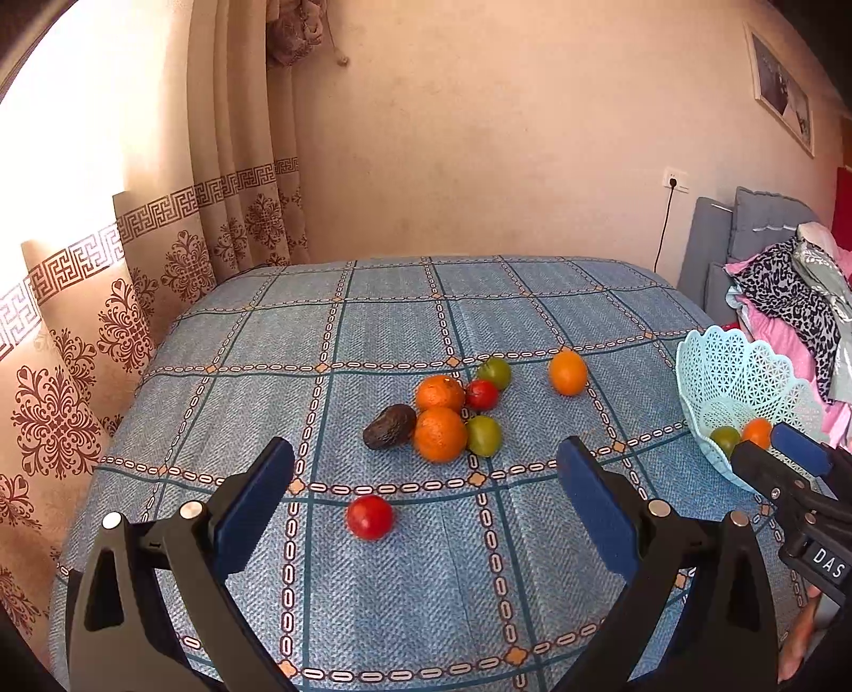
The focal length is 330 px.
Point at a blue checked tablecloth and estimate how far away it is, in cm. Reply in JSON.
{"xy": [533, 559], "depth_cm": 16.6}
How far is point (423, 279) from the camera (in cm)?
46.5
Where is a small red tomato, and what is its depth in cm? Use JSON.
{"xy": [482, 394], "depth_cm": 26.1}
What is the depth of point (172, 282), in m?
0.45
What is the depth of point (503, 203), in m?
1.08
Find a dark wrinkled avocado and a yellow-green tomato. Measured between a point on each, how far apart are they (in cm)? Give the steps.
Dark wrinkled avocado: pixel (390, 426), depth: about 21.6 cm
Yellow-green tomato: pixel (483, 435), depth: about 22.6 cm
Difference across the image: about 6.6 cm
Depth difference = 22.6 - 21.6 = 1.0 cm
Distance = sqrt(difference across the image^2 + depth difference^2) = sqrt(6.6^2 + 1.0^2) = 6.7 cm
